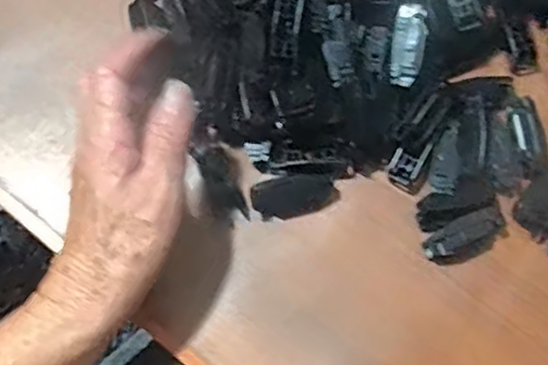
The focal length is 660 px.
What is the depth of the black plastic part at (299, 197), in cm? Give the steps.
Edge pixels: (251, 205), (334, 185)
Real span ≈ 5.1 cm
Span in pixels = √((334 − 251)² + (205 − 185)²) = 85 px
Depth = focal length × real span / span in pixels = 660 × 5.1 / 85 = 39.6 cm
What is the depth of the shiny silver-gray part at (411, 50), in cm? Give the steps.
Edge pixels: (415, 3), (401, 87)
Real span ≈ 5.0 cm
Span in pixels = √((415 − 401)² + (87 − 3)²) = 85 px
Depth = focal length × real span / span in pixels = 660 × 5.0 / 85 = 38.8 cm
